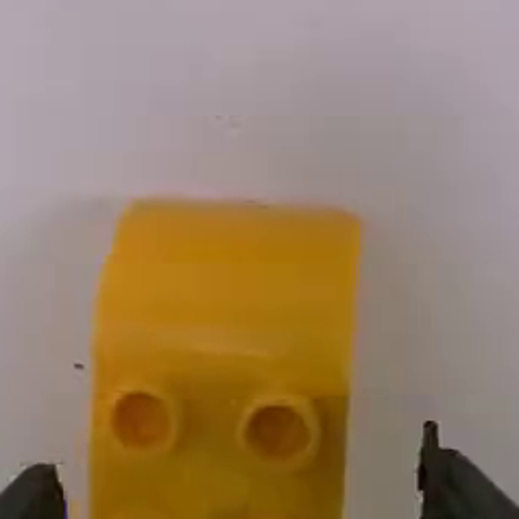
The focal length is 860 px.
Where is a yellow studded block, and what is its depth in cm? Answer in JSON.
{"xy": [227, 299], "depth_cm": 10.0}
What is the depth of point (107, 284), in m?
0.103
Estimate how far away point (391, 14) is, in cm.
11.6
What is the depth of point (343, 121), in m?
0.118
